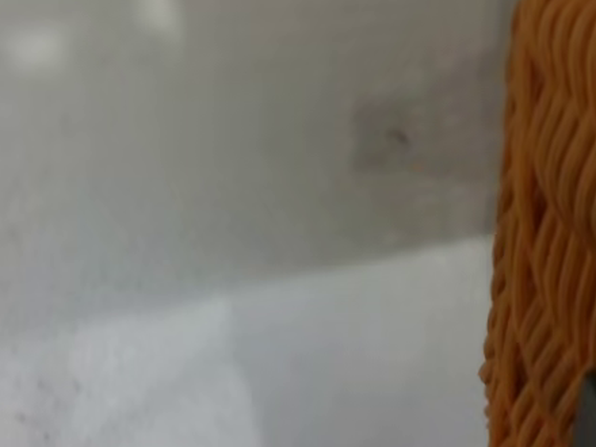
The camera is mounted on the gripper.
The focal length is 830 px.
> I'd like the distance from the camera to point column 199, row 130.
22.7 centimetres
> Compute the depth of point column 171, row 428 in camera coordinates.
24.8 centimetres
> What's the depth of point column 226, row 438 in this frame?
25.5 centimetres
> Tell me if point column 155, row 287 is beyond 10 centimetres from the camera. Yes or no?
Yes
